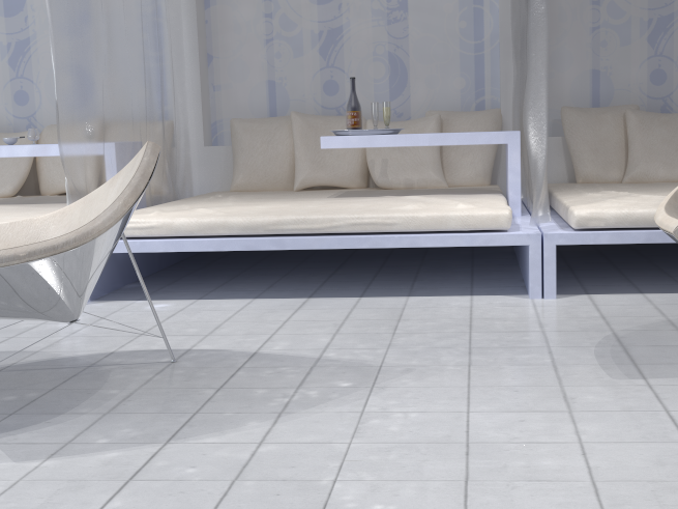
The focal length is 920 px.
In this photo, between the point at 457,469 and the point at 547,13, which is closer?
the point at 457,469

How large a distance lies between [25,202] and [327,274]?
198 cm

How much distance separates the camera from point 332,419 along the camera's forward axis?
8.19 ft

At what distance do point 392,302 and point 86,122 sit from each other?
1.78m

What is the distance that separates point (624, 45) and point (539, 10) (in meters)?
2.24

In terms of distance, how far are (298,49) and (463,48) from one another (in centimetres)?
112

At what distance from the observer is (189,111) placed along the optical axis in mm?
6275

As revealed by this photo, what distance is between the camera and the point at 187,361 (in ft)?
10.6

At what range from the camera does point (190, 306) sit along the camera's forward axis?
4268 mm

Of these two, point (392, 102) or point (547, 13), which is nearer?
point (547, 13)

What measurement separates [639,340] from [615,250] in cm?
245

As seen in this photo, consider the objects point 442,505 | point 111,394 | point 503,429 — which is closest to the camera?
point 442,505

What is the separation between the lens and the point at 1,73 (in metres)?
6.64

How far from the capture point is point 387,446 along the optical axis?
2.26 m

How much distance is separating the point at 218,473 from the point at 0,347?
1755mm

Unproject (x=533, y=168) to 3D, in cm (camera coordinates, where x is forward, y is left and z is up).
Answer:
(407, -87, 39)

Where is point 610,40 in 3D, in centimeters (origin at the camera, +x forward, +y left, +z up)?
(600, -180, 142)

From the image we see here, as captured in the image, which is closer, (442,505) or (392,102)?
(442,505)

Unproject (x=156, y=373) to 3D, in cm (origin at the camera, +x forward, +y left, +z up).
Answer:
(307, 60, -39)

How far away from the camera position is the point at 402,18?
618 cm

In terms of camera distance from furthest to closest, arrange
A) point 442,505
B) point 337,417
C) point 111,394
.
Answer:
point 111,394
point 337,417
point 442,505

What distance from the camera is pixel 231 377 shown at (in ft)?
9.76

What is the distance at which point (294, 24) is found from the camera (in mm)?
6290
